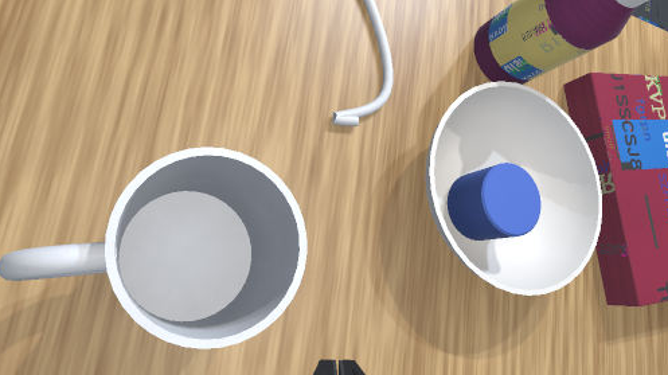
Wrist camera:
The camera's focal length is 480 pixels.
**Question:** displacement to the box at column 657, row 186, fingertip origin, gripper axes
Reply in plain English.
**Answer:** 0.236 meters to the right, 0.026 meters up and 0.203 meters forward in the gripper frame.

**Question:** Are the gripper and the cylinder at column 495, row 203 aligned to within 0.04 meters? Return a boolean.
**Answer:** False

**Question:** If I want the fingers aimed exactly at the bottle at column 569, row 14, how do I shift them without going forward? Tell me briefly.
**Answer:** Approximately 0.135 meters to the right and 0.128 meters up.

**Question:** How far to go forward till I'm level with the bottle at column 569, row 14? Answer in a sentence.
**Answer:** The bottle at column 569, row 14 is 0.144 meters ahead.

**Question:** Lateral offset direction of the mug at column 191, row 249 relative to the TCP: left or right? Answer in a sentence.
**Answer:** Pretty sure it's left.

